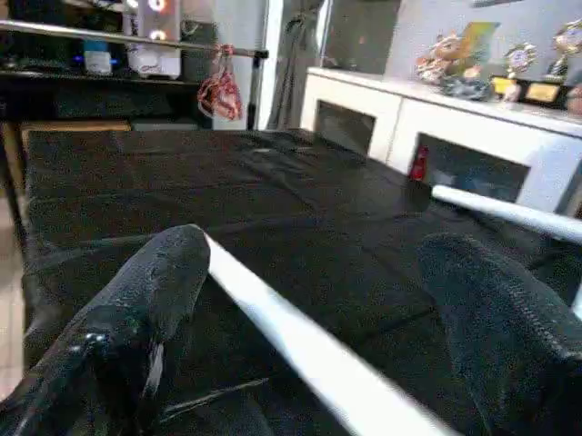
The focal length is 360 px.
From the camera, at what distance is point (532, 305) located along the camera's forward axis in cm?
6.6

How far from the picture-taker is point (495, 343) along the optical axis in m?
0.07

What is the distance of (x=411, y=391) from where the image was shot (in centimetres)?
28.4

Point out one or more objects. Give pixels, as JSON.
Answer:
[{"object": "low leg", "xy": [301, 346]}]

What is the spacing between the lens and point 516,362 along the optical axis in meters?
0.07

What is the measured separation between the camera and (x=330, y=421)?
24.9 cm
